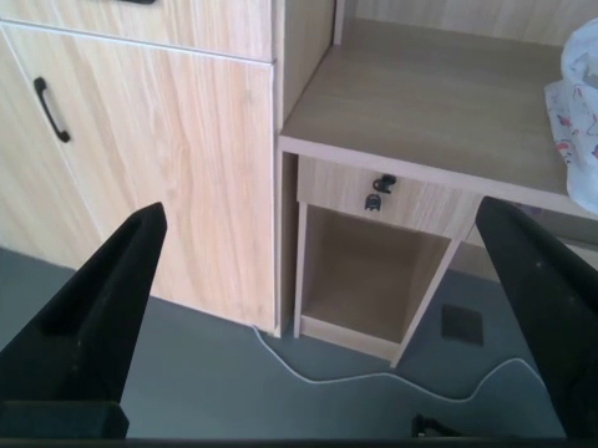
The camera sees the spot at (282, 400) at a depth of 96.2 centimeters.
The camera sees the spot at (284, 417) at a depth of 93.8 centimeters.
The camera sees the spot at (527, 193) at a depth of 54.3 centimeters.
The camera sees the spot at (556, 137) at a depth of 58.0 centimeters.
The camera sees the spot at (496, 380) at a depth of 101.6 centimeters.
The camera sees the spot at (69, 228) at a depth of 91.8 centimeters.
